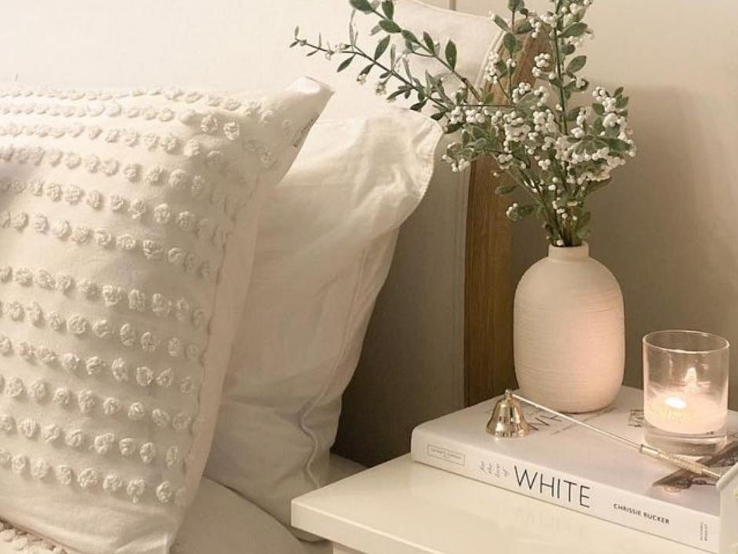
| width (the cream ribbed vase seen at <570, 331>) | 0.3 feet |
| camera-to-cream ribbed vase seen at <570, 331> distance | 4.5 feet |
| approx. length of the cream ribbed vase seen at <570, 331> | 0.4 feet |
